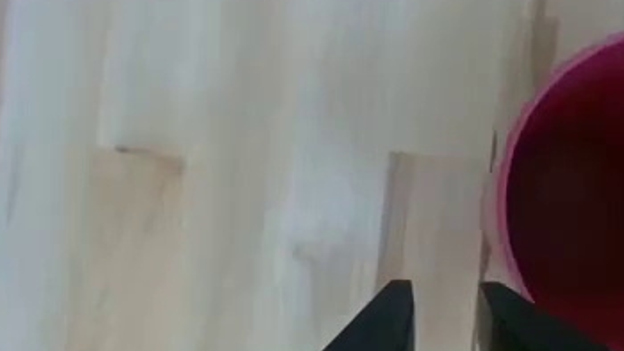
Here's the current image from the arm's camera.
[request] Give me the depth of the spot at (232, 52).
[reply] ~26.8 cm
[request] distance camera the spot at (68, 330)
[reply] ~27.2 cm
[request] Straight-line distance, the spot at (368, 246) to the spot at (607, 152)?
[reply] ~10.8 cm
[request] How long would a straight line from the spot at (410, 241) to the spot at (352, 277) be?
[reply] ~3.0 cm
[request] what's the real distance the spot at (68, 330) to the spot at (97, 262)
[reply] ~3.3 cm
[request] From where this photo was taken, how far away is the spot at (352, 277)?
[reply] ~25.0 cm
[request] From this vantage point, how far off is the spot at (368, 246)?
[reply] ~25.0 cm
[request] Does the spot at (607, 152) sit beyond the 30 cm mark from the camera? Answer yes or no.
[reply] no
